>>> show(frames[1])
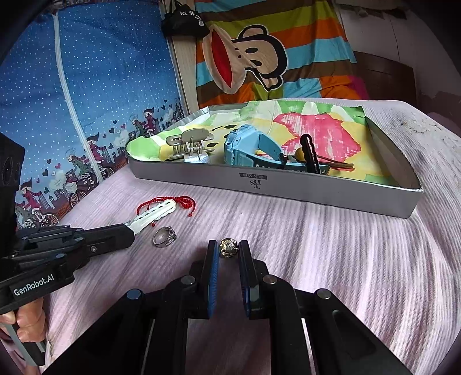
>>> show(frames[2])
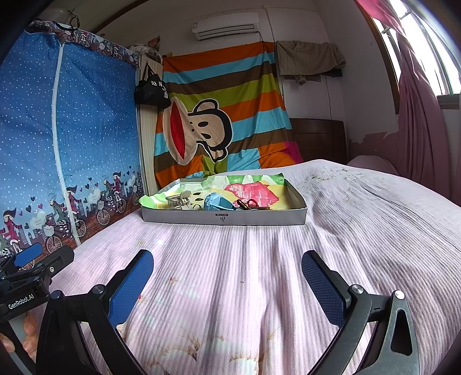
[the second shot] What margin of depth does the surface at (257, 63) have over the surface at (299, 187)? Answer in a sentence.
Compared with the surface at (299, 187), the surface at (257, 63) is farther from the lens by 94.3 cm.
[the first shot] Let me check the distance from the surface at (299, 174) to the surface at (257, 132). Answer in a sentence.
The segment joining the surface at (299, 174) and the surface at (257, 132) has a length of 8.9 cm.
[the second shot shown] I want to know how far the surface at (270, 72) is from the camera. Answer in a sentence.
The scene depth at the surface at (270, 72) is 144.7 cm.
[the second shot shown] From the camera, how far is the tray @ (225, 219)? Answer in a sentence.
Along the camera's viewing axis, the tray @ (225, 219) is 32.8 cm out.
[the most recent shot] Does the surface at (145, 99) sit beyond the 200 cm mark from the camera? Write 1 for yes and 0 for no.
0
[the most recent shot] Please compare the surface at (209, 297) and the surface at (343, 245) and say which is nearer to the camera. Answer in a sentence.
Comparing the surface at (209, 297) with the surface at (343, 245), the nearer to the camera is the surface at (209, 297).
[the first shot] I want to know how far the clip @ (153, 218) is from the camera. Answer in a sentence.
The clip @ (153, 218) appears at a camera distance of 15.2 cm.
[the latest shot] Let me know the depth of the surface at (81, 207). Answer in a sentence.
From the lens, the surface at (81, 207) is about 66.7 cm away.
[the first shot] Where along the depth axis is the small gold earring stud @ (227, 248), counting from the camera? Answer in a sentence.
The camera sees the small gold earring stud @ (227, 248) at a depth of 12.0 cm.
